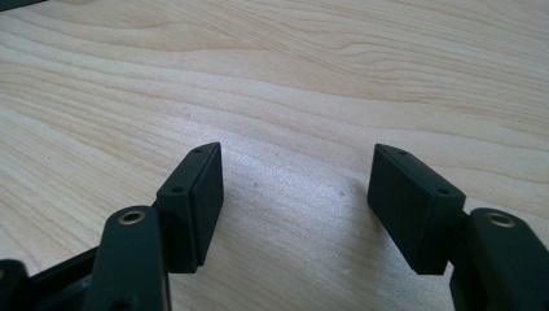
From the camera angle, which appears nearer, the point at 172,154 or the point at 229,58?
the point at 172,154

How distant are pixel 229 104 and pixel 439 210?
0.310 ft

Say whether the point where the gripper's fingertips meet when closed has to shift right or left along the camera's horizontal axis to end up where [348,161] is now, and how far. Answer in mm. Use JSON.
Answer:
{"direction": "right", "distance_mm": 22}

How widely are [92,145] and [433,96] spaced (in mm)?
155

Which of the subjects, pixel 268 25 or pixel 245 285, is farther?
pixel 268 25

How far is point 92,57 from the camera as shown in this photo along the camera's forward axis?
0.472ft

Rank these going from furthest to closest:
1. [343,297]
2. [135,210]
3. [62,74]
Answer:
1. [62,74]
2. [343,297]
3. [135,210]

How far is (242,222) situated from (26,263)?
0.074 m

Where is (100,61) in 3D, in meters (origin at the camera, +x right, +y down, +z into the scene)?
(-0.089, -0.048, 0.142)

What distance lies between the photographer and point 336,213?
106 mm

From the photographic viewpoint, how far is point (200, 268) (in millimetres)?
96

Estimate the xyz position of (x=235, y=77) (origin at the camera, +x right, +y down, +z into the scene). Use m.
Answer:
(-0.019, -0.038, 0.138)

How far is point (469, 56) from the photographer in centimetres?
14.7

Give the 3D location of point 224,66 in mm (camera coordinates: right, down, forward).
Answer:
(-25, -44, 141)

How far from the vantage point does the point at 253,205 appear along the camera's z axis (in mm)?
107

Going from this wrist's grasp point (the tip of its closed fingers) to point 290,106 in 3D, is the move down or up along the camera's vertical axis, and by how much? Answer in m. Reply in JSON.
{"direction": "up", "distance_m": 0.029}

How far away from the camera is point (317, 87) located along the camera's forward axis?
135 mm

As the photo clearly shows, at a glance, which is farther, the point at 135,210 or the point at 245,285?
the point at 245,285

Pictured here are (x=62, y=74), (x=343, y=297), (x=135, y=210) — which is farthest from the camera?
(x=62, y=74)

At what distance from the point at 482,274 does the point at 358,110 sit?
86 millimetres

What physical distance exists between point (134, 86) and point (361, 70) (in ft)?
0.367

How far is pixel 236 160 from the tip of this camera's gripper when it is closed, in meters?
0.025

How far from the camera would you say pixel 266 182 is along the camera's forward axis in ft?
0.366

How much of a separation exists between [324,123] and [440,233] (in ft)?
0.224

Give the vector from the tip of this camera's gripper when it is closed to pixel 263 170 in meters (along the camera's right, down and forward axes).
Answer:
(-0.013, 0.000, 0.002)

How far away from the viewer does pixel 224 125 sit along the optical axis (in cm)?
12.4

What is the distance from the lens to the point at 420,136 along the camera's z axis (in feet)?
0.402
